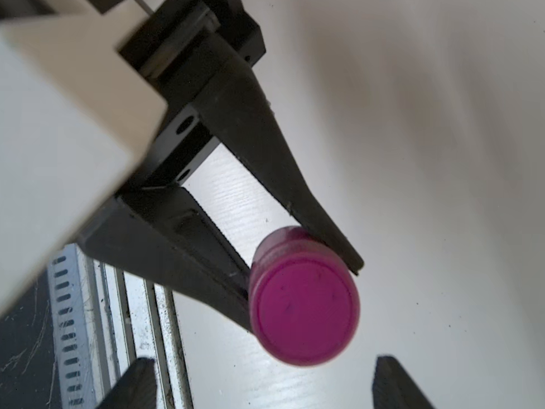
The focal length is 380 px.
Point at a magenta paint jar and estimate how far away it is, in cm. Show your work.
Position in the image: (275, 245)
Endpoints: (249, 296), (358, 296)
Size in the image = 358 − 249 = 109 px
True size ≈ 3.4 cm
Distance = focal length × true size ÷ size in the image = 380 × 3.4 ÷ 109 = 11.9 cm
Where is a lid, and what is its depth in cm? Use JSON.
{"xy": [305, 313], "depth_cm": 11.5}
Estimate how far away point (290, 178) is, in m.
0.128
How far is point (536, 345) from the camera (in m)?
0.237
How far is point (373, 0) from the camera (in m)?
0.299
